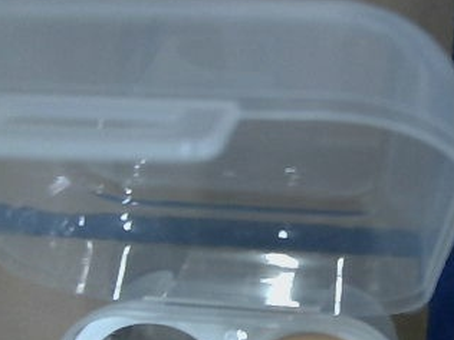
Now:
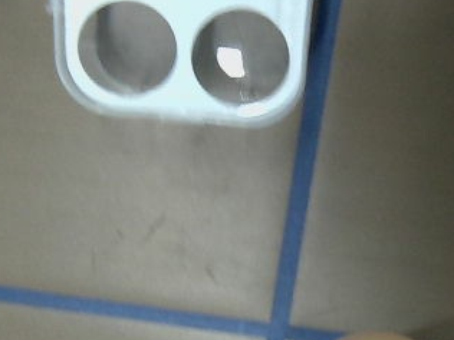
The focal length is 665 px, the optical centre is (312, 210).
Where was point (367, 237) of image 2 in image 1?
out of view
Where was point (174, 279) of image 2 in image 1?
out of view
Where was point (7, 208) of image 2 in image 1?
out of view
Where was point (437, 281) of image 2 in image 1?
out of view
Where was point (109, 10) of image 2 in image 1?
out of view
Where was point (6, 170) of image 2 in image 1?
out of view
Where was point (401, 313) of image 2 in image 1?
out of view
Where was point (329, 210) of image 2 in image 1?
out of view
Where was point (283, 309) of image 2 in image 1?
out of view
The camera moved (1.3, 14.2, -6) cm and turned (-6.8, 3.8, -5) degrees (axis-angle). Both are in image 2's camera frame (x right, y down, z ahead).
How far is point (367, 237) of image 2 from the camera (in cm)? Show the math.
Match in image 1: out of view, so can't triangulate
Estimated depth ≈ 32.7 cm
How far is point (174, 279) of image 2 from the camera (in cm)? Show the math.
Match in image 1: out of view, so can't triangulate
Estimated depth ≈ 34.0 cm
